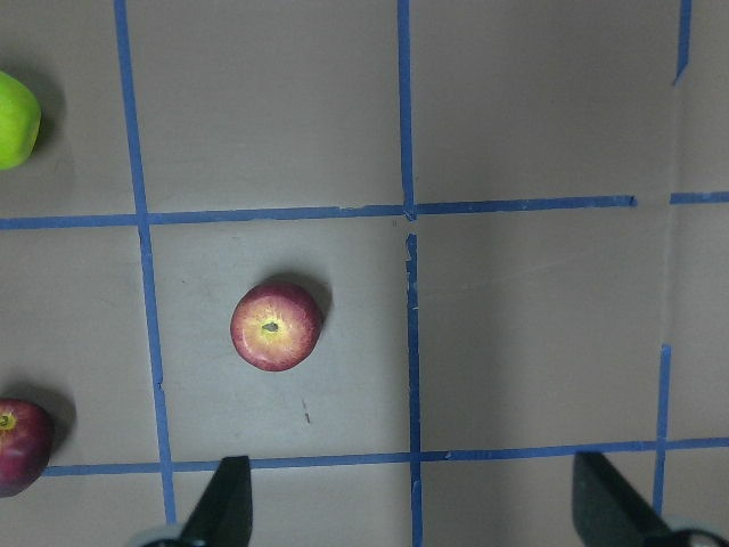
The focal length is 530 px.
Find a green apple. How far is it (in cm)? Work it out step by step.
Position in the image: (18, 103)
Endpoints: (20, 83), (20, 163)
Size in the image = 163 - 83 = 80 px
Actual size ≈ 6.2 cm
Distance from the camera = focal length * actual size / size in the image = 530 * 6.2 / 80 = 41.1 cm
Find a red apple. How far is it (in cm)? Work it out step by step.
Position in the image: (277, 319)
Endpoints: (243, 358), (307, 294)
Size in the image = sqrt((307 - 243)^2 + (358 - 294)^2) = 91 px
Actual size ≈ 7.5 cm
Distance from the camera = focal length * actual size / size in the image = 530 * 7.5 / 91 = 43.7 cm
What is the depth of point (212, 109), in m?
0.457
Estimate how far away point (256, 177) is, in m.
0.467
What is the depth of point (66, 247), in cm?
47.4
